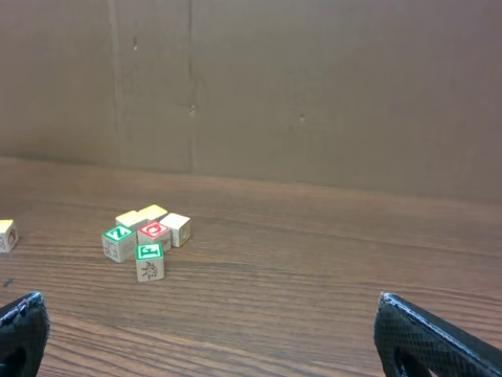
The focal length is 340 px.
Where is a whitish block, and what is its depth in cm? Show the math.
Pixel: (120, 241)
Edges: (111, 257), (126, 227)
Size in the image = sqrt((126 - 111)^2 + (257 - 227)^2) = 34 px
Real size ≈ 4.0 cm
Depth = focal length * real size / size in the image = 340 * 4.0 / 34 = 40.0 cm
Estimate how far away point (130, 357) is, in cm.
29.4
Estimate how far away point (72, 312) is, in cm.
34.0
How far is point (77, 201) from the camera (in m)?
0.555
